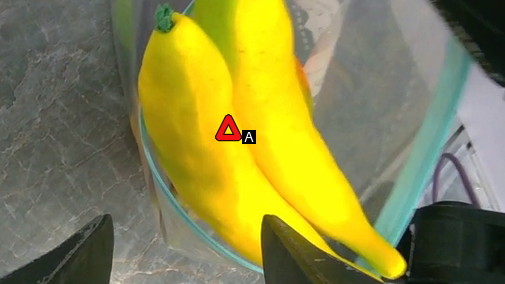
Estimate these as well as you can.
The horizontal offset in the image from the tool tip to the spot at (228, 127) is 1.5 cm right.
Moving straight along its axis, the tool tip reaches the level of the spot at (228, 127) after 2.2 cm.
